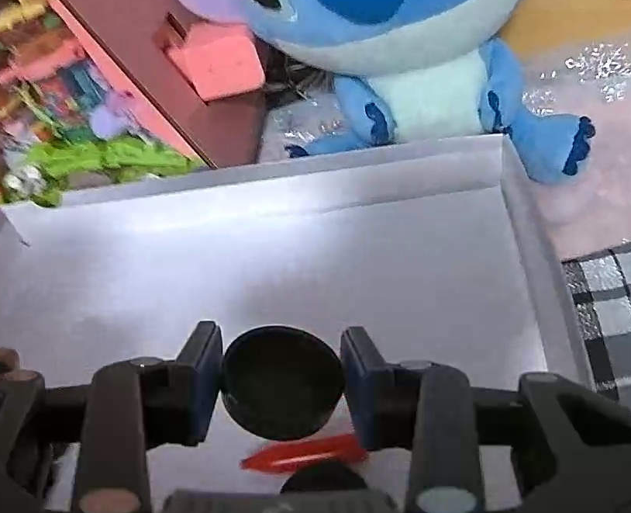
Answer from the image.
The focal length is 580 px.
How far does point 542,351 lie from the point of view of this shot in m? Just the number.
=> 0.217
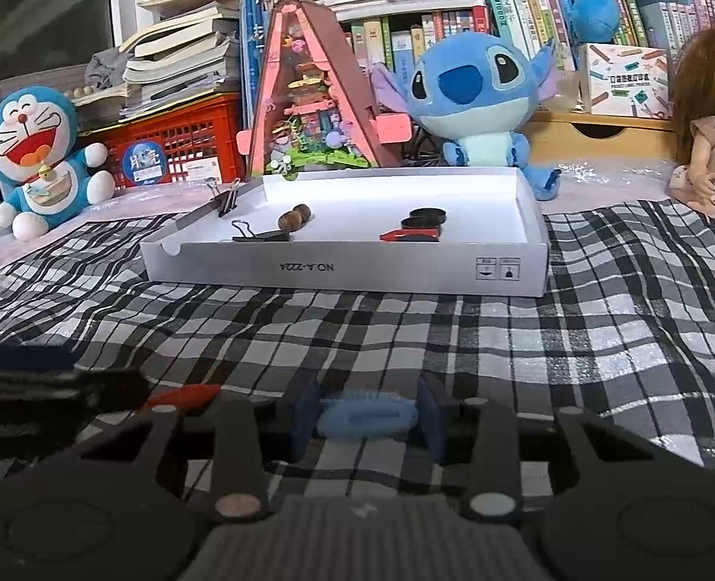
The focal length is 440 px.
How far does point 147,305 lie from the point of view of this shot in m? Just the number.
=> 0.294
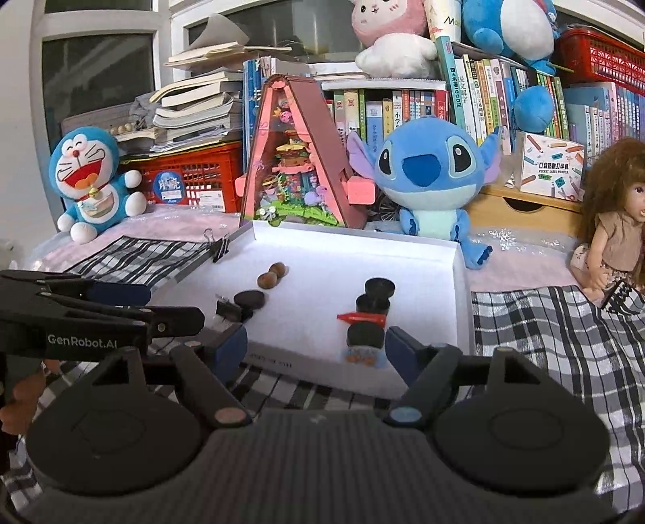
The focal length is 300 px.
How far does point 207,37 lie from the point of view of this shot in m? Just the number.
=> 0.451
